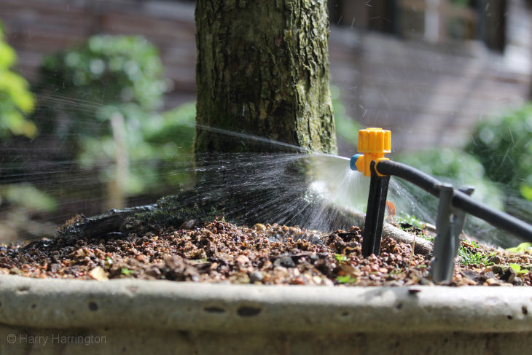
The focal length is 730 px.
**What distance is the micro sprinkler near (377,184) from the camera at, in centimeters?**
49.2 centimeters

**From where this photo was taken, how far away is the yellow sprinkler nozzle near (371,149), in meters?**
0.493 meters

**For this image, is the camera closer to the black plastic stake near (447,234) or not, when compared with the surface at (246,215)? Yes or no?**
yes

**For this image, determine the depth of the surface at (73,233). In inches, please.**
23.0 inches

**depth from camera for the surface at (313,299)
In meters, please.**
0.392 meters

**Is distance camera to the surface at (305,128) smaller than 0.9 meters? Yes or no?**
yes

